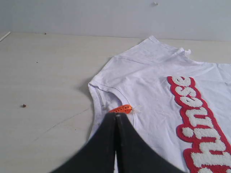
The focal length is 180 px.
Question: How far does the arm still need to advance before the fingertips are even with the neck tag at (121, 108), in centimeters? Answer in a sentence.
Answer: The neck tag at (121, 108) lies ahead of the gripper tips, along the gripper axis, by 20.0 centimeters.

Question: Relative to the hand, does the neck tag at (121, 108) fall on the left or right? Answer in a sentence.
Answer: To reach the neck tag at (121, 108), the hand has to go right.

